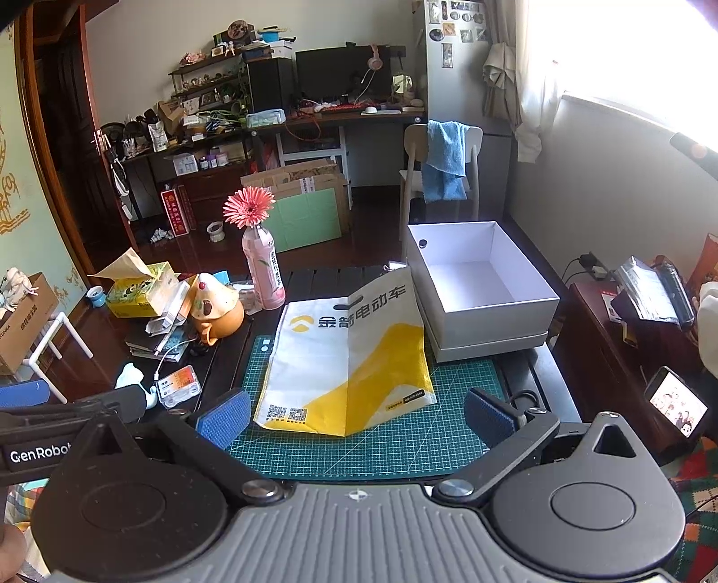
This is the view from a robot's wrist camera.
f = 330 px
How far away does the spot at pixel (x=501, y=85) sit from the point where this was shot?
Roughly 47.4in

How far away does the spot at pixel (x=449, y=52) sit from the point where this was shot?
Roughly 49.2in

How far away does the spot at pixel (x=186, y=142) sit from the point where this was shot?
Roughly 66.3in

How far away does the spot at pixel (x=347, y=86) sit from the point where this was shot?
Roughly 69.1in

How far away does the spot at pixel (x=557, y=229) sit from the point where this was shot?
Roughly 53.8in

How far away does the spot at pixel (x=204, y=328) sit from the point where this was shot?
Roughly 23.2in

